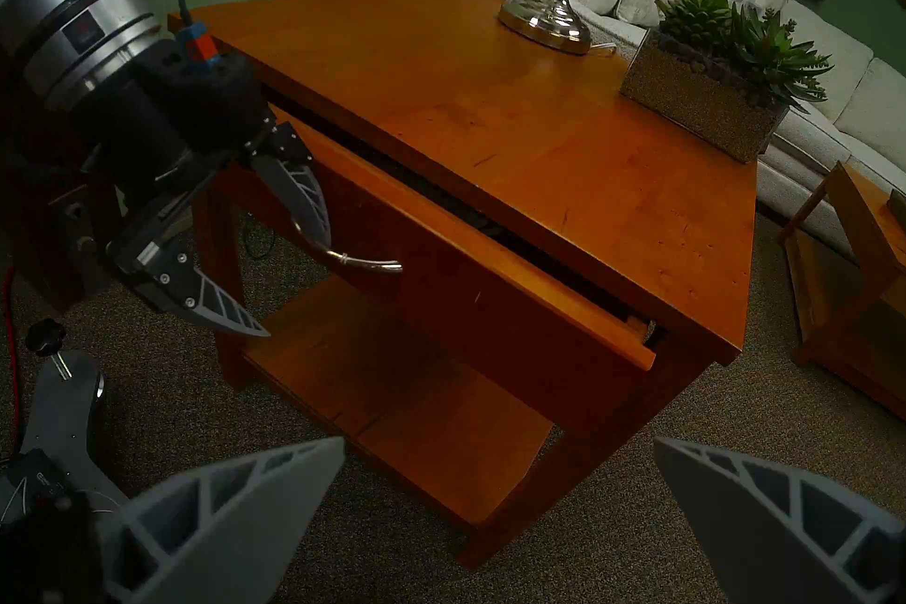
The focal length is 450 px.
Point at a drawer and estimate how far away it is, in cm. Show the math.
Position in the image: (555, 350)
Edges: (328, 208), (627, 396)
Size in the image = sqrt((627 - 328)**2 + (396 - 208)**2) = 353 px
True size ~ 25.6 cm
Depth = focal length * true size / size in the image = 450 * 25.6 / 353 = 32.6 cm
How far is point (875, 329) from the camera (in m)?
1.570
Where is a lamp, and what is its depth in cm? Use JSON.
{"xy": [547, 18], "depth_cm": 61.7}
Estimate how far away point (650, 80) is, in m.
0.559
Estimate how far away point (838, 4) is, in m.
2.142
